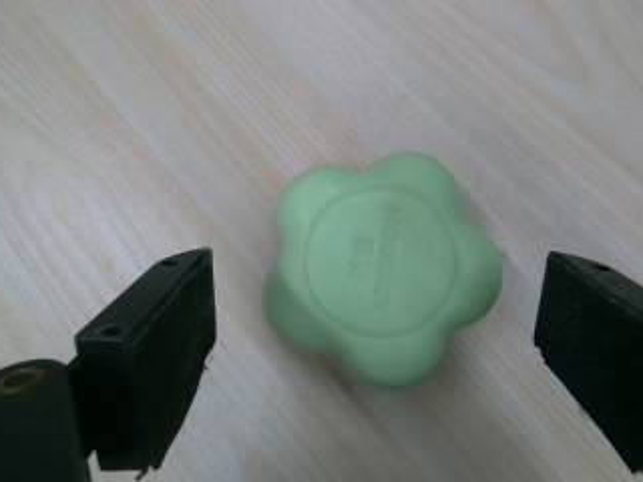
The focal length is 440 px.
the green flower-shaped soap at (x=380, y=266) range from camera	11.1 centimeters.
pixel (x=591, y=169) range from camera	14.7 centimeters.
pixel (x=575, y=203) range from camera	14.6 centimeters.
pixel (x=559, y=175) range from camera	14.8 centimeters.
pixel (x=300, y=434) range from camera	13.9 centimeters.
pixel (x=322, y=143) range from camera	15.2 centimeters.
